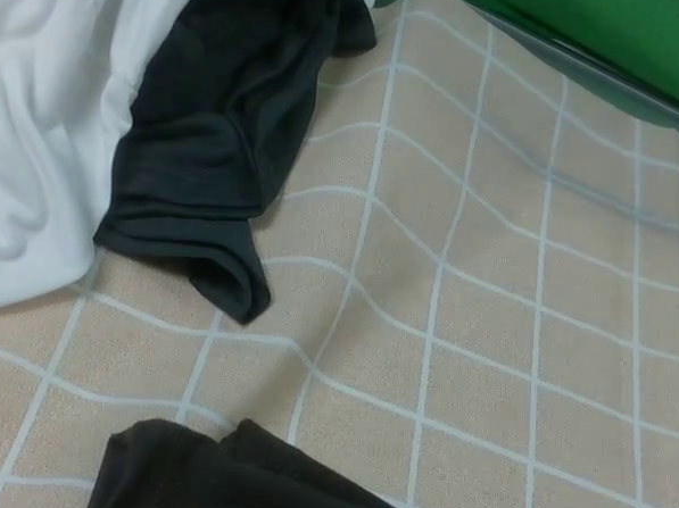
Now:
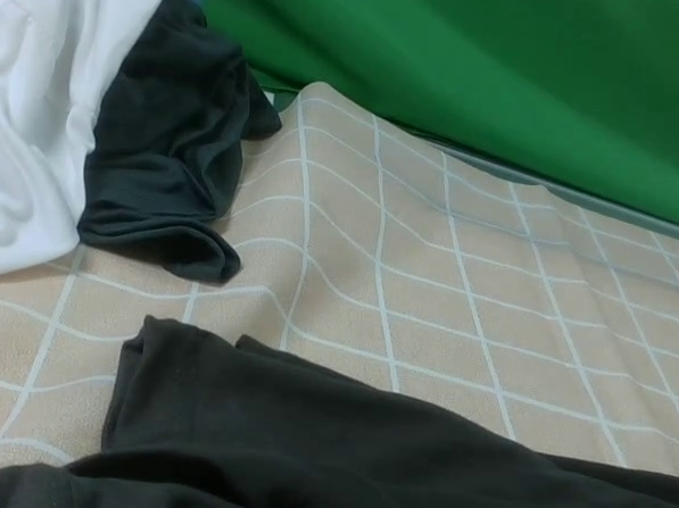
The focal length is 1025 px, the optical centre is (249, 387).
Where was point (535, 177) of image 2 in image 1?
[671, 107]
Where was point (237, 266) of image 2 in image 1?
[266, 301]
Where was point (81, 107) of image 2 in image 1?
[119, 79]
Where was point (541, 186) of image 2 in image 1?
[673, 128]
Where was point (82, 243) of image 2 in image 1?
[99, 255]
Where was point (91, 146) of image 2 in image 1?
[126, 126]
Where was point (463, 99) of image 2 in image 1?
[608, 8]
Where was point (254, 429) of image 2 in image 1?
out of view
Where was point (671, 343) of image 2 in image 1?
out of view
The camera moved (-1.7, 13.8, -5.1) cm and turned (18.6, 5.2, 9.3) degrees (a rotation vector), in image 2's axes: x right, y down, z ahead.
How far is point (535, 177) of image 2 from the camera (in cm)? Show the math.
In image 1: (671, 107)
Lens distortion: small
Without the rotation = (671, 107) rotated by (-18.6, -5.2, -9.3) degrees = (530, 396)
Shift in y = 396 - 177 = 219 px
Pixels from centre = 396 - 387 = 9 px
Depth = (focal length · move down - pixels from centre · move ahead) / shift = (1025 · 13.8 - 9 · (-5.1)) / 219 = (14145 - (-45.9)) / 219 = 14190.9 / 219 = 64.8 cm
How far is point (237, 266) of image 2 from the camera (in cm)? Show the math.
In image 1: (266, 301)
Lens distortion: small
Without the rotation = (266, 301) rotated by (-18.6, -5.2, -9.3) degrees = (185, 644)
Shift in y = 644 - 266 = 378 px
Pixels from centre = 644 - 387 = 257 px
Depth = (focal length · move down - pixels from centre · move ahead) / shift = (1025 · 13.8 - 257 · (-5.1)) / 378 = (14145 - (-1310.7)) / 378 = 15455.7 / 378 = 40.9 cm
